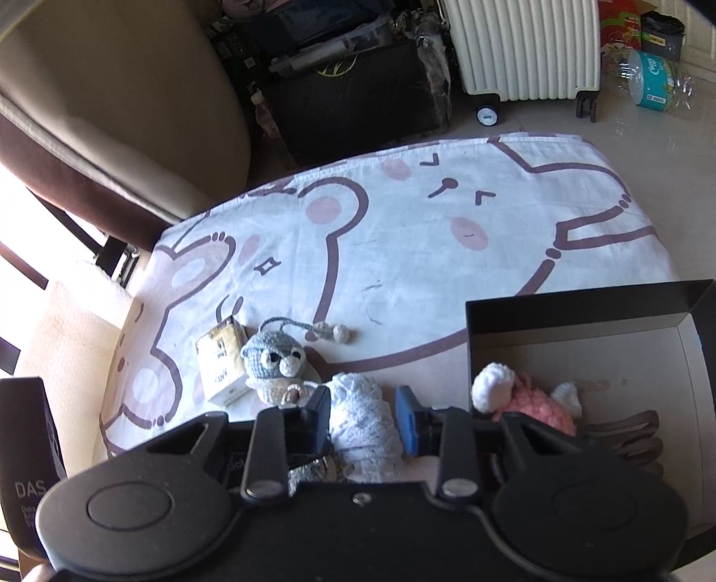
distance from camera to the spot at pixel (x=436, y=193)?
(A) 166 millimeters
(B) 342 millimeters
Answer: (B)
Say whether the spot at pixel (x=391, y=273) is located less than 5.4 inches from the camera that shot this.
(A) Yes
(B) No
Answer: (B)
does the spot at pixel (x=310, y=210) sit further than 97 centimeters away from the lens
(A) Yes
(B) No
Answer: (B)
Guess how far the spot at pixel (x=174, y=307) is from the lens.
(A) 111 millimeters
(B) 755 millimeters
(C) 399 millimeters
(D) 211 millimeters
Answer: (C)
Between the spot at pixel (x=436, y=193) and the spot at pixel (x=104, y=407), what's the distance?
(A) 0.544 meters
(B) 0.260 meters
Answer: (A)
